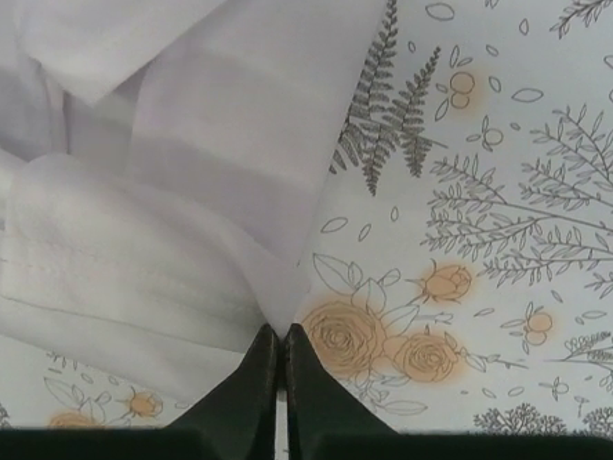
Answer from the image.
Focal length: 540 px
What's the range from the camera to the spot at (267, 408)? In mm, please.
Answer: 86 mm
How far back from the lens is the spot at (303, 42)? In mm, please.
Answer: 205 mm
how far is the spot at (267, 408) from the spot at (303, 42) in real life
In mm, please.
Answer: 155 mm
Measure how far the spot at (506, 171) and the spot at (474, 66) are from each other. In mm, please.
Answer: 43 mm
